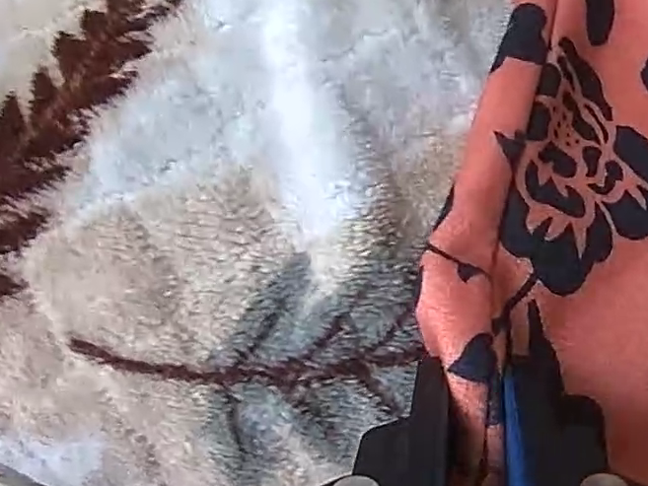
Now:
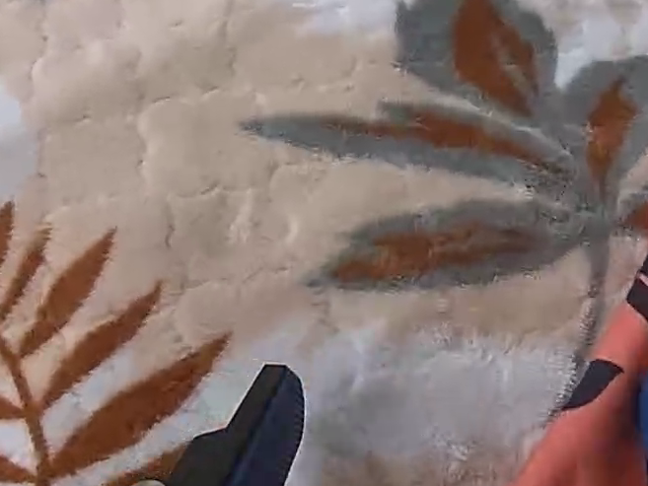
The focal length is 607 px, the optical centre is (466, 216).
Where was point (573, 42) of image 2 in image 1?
out of view
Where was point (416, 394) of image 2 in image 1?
out of view
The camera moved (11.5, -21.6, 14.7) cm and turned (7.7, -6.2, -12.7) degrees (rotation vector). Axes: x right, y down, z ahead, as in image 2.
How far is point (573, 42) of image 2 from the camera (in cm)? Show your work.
In image 1: out of view, so can't triangulate
Depth: about 21.1 cm
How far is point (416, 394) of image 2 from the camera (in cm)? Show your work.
In image 1: out of view, so can't triangulate
Depth: about 13.8 cm
